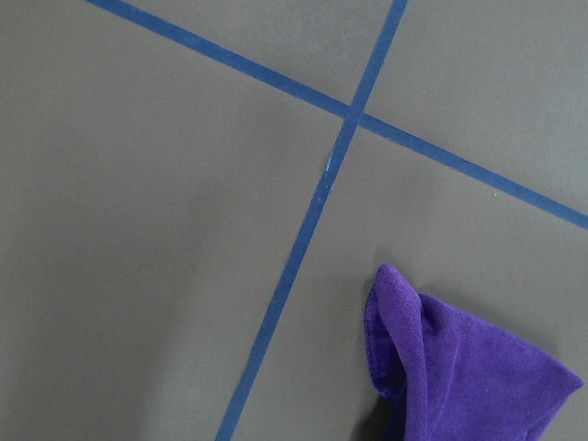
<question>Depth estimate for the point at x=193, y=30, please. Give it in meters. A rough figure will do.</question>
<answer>0.28 m</answer>
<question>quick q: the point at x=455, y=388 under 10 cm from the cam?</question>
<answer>no</answer>
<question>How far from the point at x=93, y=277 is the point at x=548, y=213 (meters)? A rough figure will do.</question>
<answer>0.33 m</answer>
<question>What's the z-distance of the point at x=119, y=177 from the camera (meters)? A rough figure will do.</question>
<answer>0.28 m</answer>
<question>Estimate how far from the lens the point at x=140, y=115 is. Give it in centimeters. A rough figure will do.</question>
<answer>28 cm</answer>
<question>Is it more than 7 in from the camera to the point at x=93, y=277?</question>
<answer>yes</answer>
